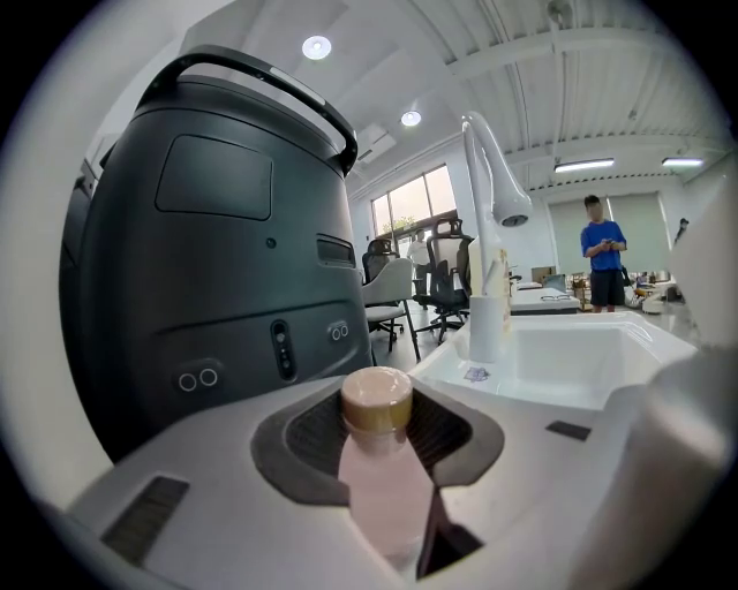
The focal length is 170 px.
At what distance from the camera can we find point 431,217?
15.648 ft

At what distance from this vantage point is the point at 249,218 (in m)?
0.197

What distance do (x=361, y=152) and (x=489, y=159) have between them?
19.199 ft

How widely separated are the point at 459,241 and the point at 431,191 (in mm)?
4109

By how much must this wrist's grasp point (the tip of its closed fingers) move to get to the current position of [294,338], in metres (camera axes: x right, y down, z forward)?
(-0.120, 0.013, 0.130)

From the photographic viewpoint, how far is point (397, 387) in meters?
0.085

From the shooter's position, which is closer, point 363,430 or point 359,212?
point 363,430

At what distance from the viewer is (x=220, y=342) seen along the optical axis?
16.1 cm

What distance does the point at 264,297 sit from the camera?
0.690ft

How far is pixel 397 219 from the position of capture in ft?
18.238

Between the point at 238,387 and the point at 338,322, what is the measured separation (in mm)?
194

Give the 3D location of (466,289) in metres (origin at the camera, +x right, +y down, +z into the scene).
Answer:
(0.904, -0.033, 1.529)

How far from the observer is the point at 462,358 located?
0.881 feet

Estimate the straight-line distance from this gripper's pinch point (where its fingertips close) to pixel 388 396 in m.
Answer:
0.031

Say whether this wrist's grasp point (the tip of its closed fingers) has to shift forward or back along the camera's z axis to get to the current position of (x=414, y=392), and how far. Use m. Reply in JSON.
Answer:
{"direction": "back", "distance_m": 0.023}

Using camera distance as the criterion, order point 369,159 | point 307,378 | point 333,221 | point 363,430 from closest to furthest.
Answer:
1. point 363,430
2. point 307,378
3. point 333,221
4. point 369,159

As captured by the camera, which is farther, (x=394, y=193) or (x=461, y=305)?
(x=394, y=193)

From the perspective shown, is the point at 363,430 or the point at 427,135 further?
the point at 427,135

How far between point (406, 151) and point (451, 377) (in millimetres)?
5850

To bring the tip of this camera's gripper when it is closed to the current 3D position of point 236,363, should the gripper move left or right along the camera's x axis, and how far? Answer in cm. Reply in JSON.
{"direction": "left", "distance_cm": 16.9}

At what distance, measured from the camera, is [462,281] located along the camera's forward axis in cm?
153.7

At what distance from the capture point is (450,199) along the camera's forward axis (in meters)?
4.298

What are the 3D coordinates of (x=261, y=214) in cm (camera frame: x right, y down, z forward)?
(-15.5, -11.1, 21.1)

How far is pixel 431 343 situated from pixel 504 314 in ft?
5.219

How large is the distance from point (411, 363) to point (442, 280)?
2.674 ft

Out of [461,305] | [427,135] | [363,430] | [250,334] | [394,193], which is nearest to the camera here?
[363,430]

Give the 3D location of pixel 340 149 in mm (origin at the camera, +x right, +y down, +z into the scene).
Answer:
(-80, -383, 381)
